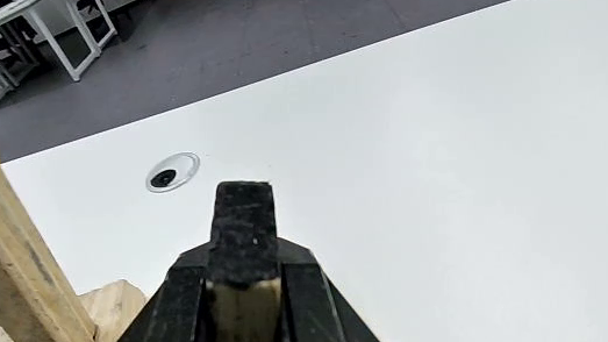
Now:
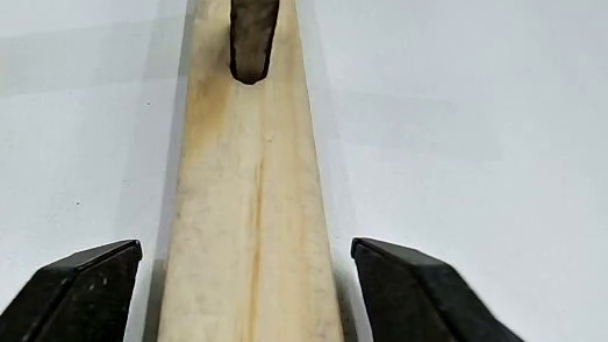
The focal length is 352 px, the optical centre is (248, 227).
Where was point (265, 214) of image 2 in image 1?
out of view
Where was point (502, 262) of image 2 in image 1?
out of view
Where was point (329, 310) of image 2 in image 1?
out of view
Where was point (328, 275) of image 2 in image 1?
out of view
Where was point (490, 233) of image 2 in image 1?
out of view
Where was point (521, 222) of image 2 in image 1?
out of view
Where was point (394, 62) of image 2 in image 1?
[480, 300]
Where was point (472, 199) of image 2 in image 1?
out of view
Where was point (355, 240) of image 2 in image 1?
out of view
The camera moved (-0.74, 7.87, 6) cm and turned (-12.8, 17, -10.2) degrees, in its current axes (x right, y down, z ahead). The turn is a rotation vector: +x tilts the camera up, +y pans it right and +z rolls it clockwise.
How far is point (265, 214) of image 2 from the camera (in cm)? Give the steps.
Match in image 1: out of view, so can't triangulate
Depth by eye ≈ 8.9 cm
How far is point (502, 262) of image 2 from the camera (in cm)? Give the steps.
Match in image 1: out of view, so can't triangulate
Depth by eye ≈ 10.9 cm
